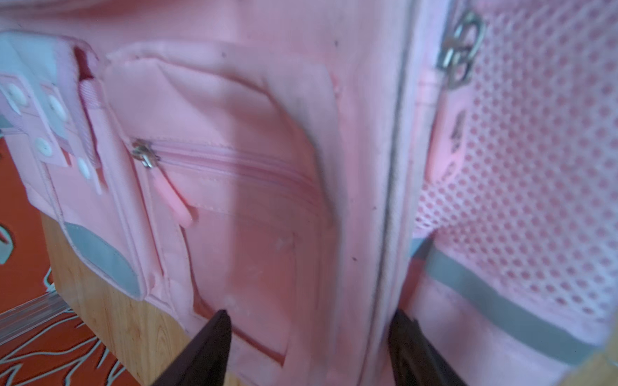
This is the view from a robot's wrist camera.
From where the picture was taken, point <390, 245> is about 3.1 in away.
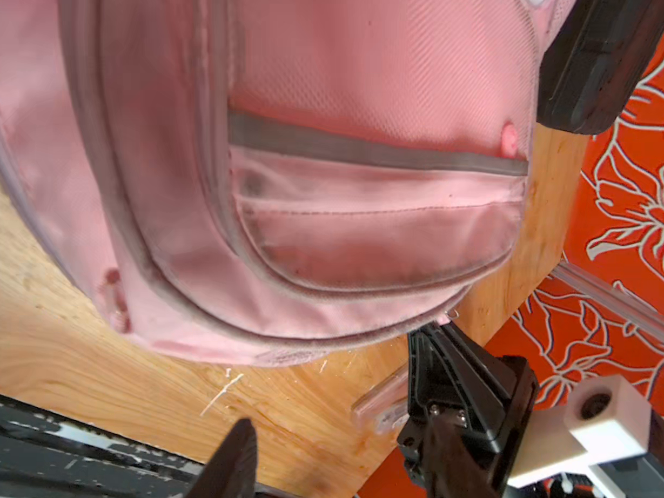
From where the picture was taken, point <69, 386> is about 9.8 in away.
